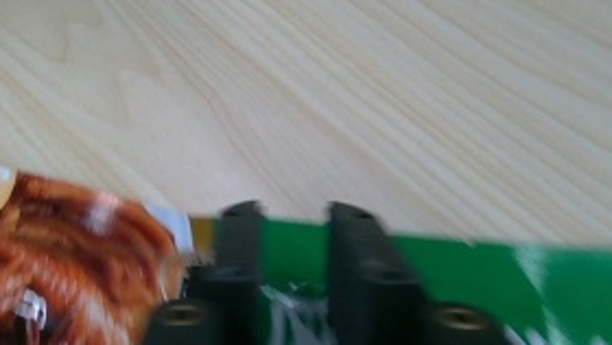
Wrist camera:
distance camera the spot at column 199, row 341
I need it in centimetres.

6.1

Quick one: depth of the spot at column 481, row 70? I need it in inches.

7.4

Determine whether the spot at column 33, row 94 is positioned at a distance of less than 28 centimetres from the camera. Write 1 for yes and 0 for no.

1

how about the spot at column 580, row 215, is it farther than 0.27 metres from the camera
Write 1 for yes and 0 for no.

0

